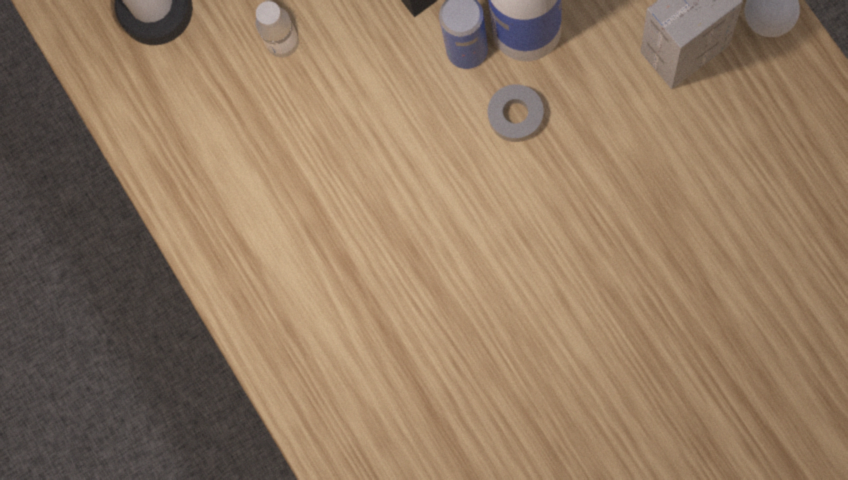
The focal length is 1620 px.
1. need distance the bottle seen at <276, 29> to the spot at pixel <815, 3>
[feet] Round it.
4ft
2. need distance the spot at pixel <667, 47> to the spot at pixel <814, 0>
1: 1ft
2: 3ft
2
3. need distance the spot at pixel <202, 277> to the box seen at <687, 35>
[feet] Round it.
2ft
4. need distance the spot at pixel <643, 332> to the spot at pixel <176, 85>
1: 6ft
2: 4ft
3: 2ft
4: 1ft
3
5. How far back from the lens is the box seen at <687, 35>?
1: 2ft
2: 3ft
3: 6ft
3
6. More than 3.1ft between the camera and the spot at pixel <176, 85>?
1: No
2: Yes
2
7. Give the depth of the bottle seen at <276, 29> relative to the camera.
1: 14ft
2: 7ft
2
